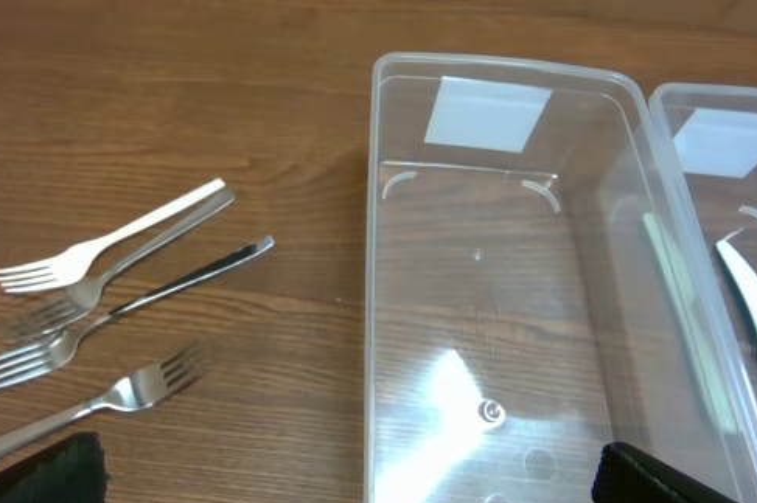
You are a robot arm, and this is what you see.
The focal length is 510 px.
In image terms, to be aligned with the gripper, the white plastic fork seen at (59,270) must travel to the right.
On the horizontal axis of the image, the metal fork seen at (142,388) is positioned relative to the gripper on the left.
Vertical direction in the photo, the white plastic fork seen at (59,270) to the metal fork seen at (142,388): down.
